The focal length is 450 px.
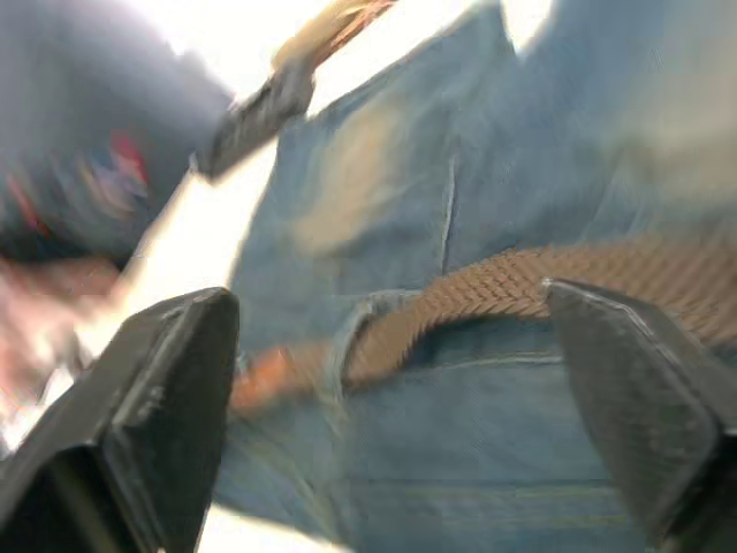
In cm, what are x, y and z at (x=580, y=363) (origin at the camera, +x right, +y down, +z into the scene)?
(4.1, 1.9, 8.7)

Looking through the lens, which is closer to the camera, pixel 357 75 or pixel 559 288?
pixel 559 288

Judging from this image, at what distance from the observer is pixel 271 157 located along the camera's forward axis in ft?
1.76

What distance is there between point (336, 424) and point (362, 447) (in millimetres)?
24

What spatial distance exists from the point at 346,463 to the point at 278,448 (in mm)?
60

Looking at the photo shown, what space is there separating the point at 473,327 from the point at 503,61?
0.19m

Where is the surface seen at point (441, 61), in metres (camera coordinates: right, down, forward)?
(0.056, -0.158, 0.345)

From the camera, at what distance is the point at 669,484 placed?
0.204 feet

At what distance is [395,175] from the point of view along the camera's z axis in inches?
12.33

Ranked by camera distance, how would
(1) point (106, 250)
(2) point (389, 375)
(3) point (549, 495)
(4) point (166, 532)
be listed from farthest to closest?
(1) point (106, 250) > (2) point (389, 375) > (3) point (549, 495) > (4) point (166, 532)

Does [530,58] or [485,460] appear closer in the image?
[485,460]

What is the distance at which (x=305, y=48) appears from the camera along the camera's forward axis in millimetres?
591

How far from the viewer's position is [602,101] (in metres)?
0.21

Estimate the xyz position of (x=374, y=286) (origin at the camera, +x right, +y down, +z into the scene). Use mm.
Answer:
(3, 11, 264)

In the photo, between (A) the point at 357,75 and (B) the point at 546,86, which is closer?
(B) the point at 546,86

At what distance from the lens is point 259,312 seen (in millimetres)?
346

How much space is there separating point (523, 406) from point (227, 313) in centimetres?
11.6

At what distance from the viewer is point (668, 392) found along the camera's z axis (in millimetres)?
61

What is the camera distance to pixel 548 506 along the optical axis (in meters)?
0.14

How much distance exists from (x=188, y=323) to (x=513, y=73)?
0.27 metres

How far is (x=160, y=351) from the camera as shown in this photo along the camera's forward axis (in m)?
0.07

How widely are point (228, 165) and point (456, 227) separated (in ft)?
1.51

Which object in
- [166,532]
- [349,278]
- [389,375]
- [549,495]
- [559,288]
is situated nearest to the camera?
[166,532]
